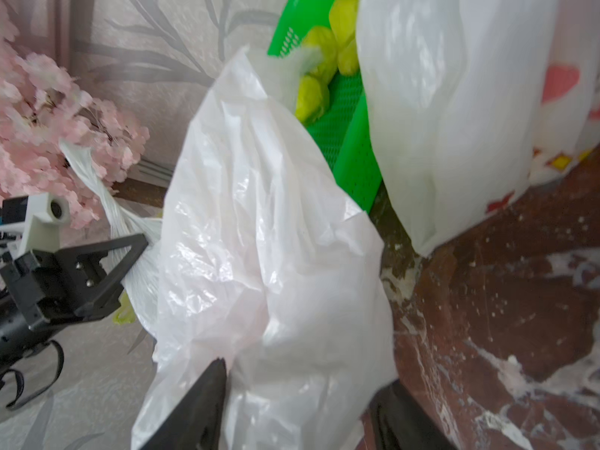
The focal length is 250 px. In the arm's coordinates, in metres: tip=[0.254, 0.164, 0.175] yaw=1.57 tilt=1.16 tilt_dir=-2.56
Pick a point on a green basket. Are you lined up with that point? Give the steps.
Green basket: at (344, 147)
Where the gripper would land if lowered straight down: (472, 358)
Error right in the image ≈ -0.023 m
Error up in the image ≈ 0.148 m
Image right, in the arm's axes = (cos(yaw), sin(yaw)) = (cos(1.57), sin(1.57)) = (0.001, 1.000)
Image up, in the arm's axes = (-sin(yaw), cos(yaw)) = (-1.000, 0.001)
Move = error right · image right + error up · image up = -0.023 · (0.001, 1.000) + 0.148 · (-1.000, 0.001) = (-0.148, -0.023) m
Goal = tip + move = (0.254, 0.164) + (-0.148, -0.023) = (0.106, 0.141) m
Distance to move = √((-0.148)² + (-0.023)²) = 0.150 m
Lined up (within 0.02 m)? 0.150 ≥ 0.02, so no
